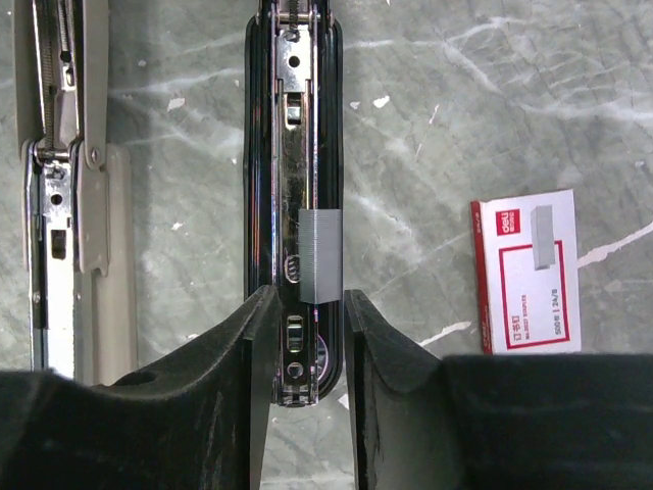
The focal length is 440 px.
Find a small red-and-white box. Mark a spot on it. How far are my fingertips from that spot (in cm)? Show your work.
Where the fingertips would meet: at (311, 298), depth ~ 14.9 cm
Small red-and-white box: at (522, 225), depth ~ 17.8 cm
Forward = object depth - fingertip depth = 17.8 - 14.9 = 2.9 cm
Right of the fingertips ~ 8.4 cm
Down from the fingertips ~ -2.6 cm
Total distance = sqrt(forward**2 + right**2 + down**2) = sqrt(2.9**2 + 8.4**2 + (-2.6)**2) = 9.3 cm
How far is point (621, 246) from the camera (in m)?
0.193
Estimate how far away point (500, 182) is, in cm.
18.7
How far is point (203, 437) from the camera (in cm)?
6.5
